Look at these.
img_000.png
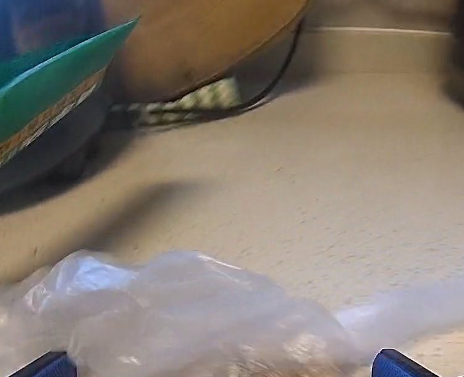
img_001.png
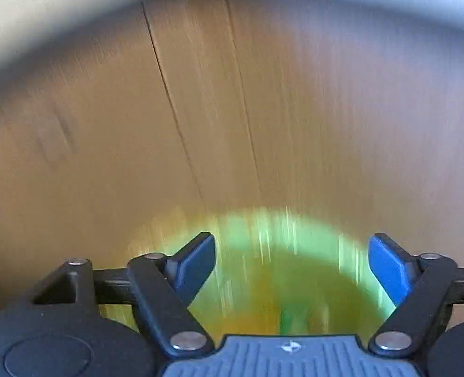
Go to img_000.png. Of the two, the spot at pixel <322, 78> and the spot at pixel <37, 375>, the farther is the spot at pixel <322, 78>.
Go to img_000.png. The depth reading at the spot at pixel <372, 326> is 192 millimeters.
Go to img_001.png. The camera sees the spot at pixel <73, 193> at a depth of 302 millimeters.
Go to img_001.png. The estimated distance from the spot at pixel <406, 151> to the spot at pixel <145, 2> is 239 millimeters.
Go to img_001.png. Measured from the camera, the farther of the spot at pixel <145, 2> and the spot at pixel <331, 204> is the spot at pixel <331, 204>.
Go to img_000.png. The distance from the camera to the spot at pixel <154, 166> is 330 millimeters.
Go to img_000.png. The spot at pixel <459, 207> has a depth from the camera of 278 millimeters.
